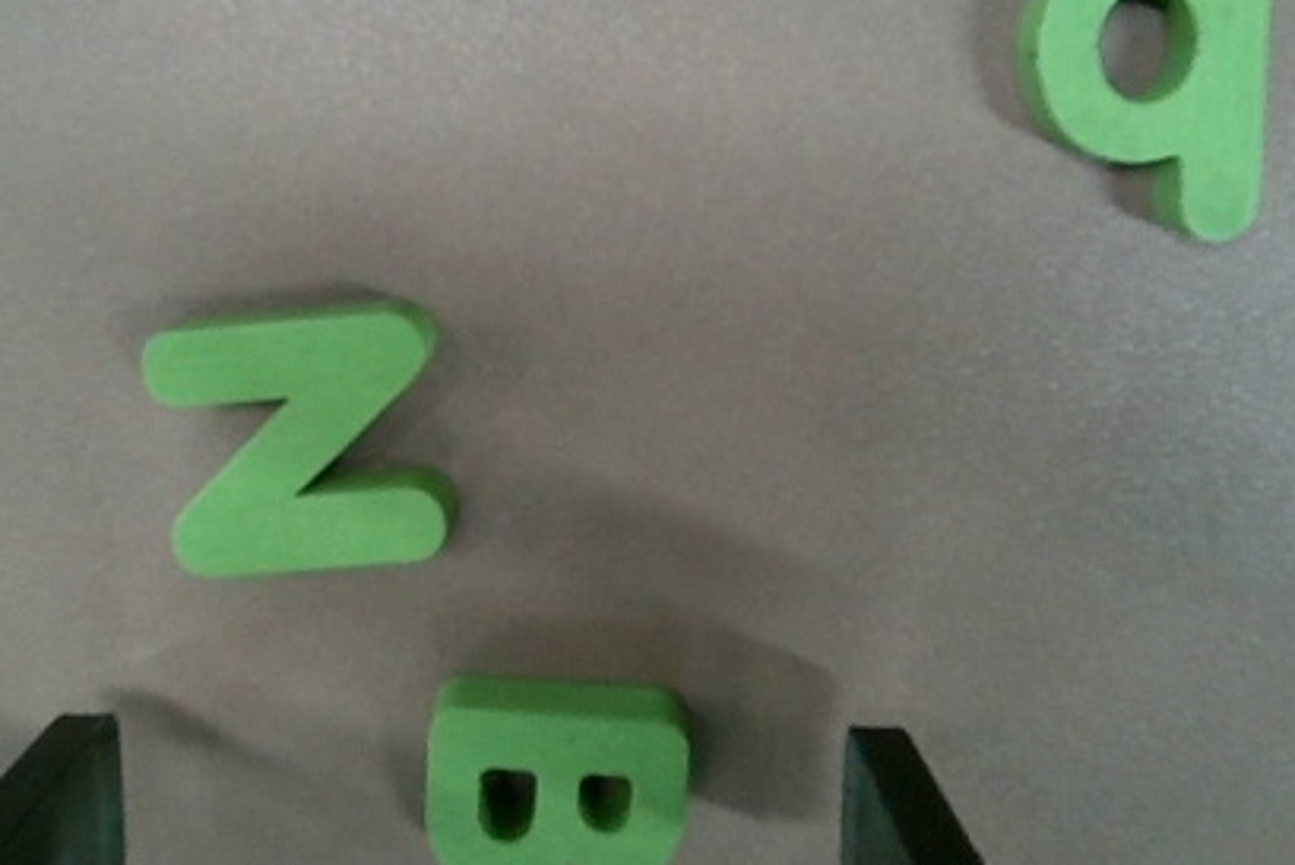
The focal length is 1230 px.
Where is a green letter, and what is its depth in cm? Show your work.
Position in the image: (1195, 125)
Endpoints: (1025, 75), (1265, 87)
Apparent size = √((1265 − 1025)² + (87 − 75)²) = 240 px
True size ≈ 2.5 cm
Depth = focal length × true size / apparent size = 1230 × 2.5 / 240 = 12.8 cm
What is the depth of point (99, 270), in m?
0.141
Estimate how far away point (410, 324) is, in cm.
13.4
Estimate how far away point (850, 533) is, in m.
0.146
